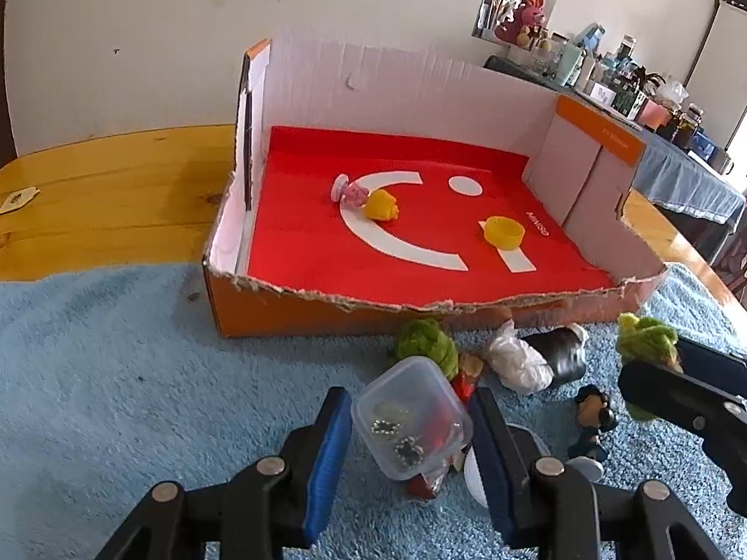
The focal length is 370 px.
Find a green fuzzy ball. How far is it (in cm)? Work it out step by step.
Position in the image: (420, 338)
Endpoints: (399, 333), (458, 355)
Apparent size = √((458 − 399)² + (355 − 333)²) = 63 px
Physical size ≈ 2.7 cm
Distance from the camera = focal length × physical size / apparent size = 370 × 2.7 / 63 = 15.9 cm
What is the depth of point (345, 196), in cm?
25.2
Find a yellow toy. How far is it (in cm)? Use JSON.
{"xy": [380, 205], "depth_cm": 24.8}
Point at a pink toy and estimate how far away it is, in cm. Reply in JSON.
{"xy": [530, 15], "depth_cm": 97.7}
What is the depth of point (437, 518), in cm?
13.2
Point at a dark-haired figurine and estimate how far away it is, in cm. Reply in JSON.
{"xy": [587, 455], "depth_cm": 15.1}
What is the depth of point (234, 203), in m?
0.186
